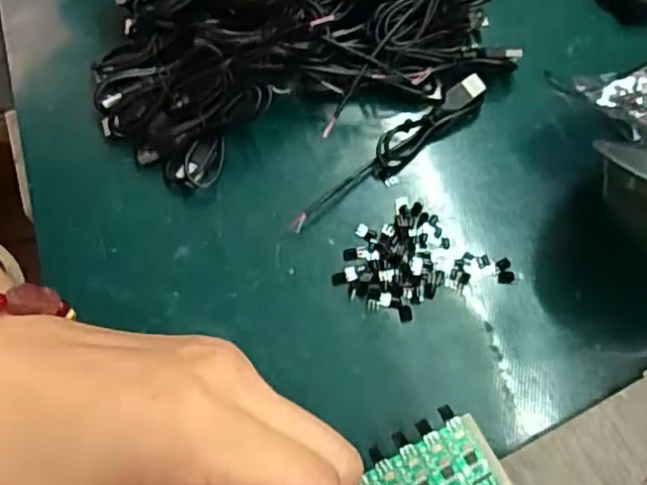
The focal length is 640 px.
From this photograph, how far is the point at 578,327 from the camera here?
336mm

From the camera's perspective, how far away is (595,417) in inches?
11.22

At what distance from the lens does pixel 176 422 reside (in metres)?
0.159

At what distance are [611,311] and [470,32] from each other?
0.194 m

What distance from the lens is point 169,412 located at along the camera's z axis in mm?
160

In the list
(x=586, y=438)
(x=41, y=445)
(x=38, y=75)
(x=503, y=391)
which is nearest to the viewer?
(x=41, y=445)

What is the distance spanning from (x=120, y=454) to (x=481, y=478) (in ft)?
0.555

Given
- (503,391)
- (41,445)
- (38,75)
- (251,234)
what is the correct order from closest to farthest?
(41,445)
(503,391)
(251,234)
(38,75)

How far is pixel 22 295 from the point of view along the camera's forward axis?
0.670ft

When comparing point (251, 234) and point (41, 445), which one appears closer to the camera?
point (41, 445)

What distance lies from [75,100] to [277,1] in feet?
0.441

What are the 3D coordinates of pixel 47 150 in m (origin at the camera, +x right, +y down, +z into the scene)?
(-0.163, -0.054, 0.377)

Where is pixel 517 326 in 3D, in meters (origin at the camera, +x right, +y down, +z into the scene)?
(0.103, 0.045, 0.336)

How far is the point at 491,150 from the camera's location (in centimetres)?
38.2

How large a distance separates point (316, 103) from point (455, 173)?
9.5 cm

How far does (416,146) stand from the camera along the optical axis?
0.374 metres

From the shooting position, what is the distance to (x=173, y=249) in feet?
1.135

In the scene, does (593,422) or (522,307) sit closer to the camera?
(593,422)

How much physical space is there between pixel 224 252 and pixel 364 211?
0.081 m

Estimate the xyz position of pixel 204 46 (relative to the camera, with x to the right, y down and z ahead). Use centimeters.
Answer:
(-6.8, -11.2, 36.5)

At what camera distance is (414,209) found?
0.359 m

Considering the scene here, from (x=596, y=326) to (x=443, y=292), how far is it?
0.084m

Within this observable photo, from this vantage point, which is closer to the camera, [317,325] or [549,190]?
[317,325]
